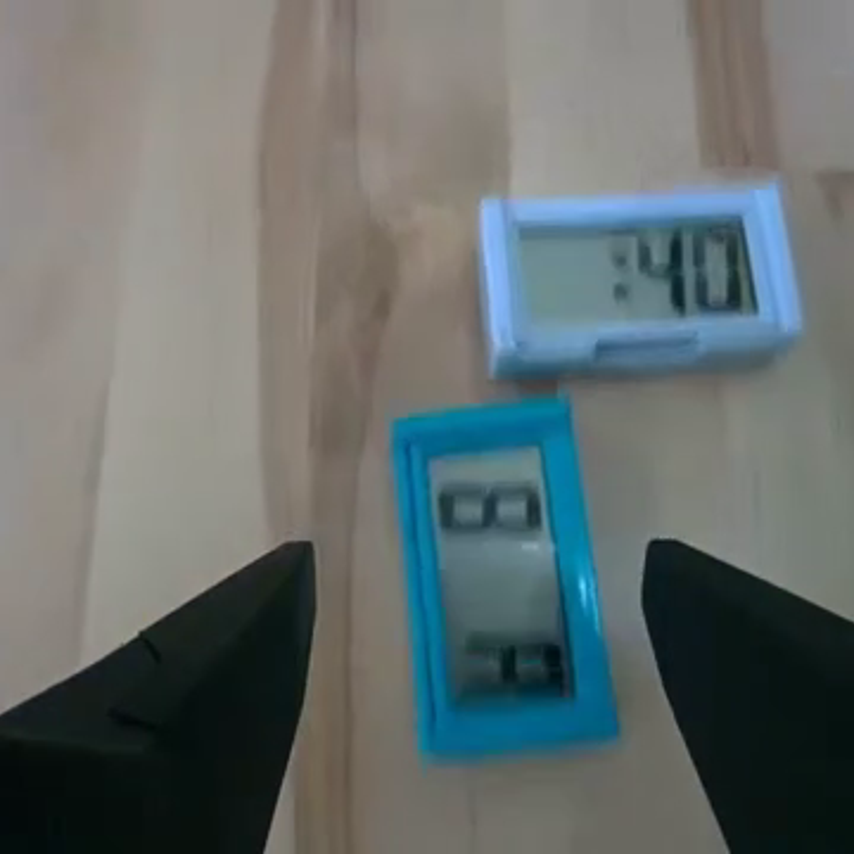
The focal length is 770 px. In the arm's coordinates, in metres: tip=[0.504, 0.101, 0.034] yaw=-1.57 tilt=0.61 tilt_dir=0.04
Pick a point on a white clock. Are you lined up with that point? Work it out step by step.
White clock: at (639, 278)
Spot straight below the gripper: (477, 583)
Offset right in the picture: about 0.034 m
Offset up in the picture: about 0.060 m
Picture right, in the arm's axes = (cos(yaw), sin(yaw)) = (cos(-1.57), sin(-1.57)) = (0.001, -1.000)
Picture up, in the arm's axes = (-sin(yaw), cos(yaw)) = (1.000, 0.001)
Move = offset right * picture right + offset up * picture up = 0.034 * (0.001, -1.000) + 0.060 * (1.000, 0.001) = (0.060, -0.034) m
Goal = tip + move = (0.504, 0.101) + (0.060, -0.034) = (0.564, 0.067) m
Distance to move = sqrt(0.060^2 + (-0.034)^2) = 0.069 m
Lined up (within 0.02 m)? 0.069 >= 0.02, so no
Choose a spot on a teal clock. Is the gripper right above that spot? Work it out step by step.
Teal clock: at (504, 577)
Spot straight below the gripper: (477, 583)
Offset right in the picture: about 0.005 m
Offset up in the picture: about 0.001 m
Picture right, in the arm's axes = (cos(yaw), sin(yaw)) = (cos(-1.57), sin(-1.57)) = (0.001, -1.000)
Picture up, in the arm's axes = (-sin(yaw), cos(yaw)) = (1.000, 0.001)
Move = offset right * picture right + offset up * picture up = 0.005 * (0.001, -1.000) + 0.001 * (1.000, 0.001) = (0.001, -0.005) m
Goal = tip + move = (0.504, 0.101) + (0.001, -0.005) = (0.505, 0.096) m
Distance to move = sqrt(0.001^2 + (-0.005)^2) = 0.005 m
Lined up (within 0.02 m)? 0.005 < 0.02, so yes
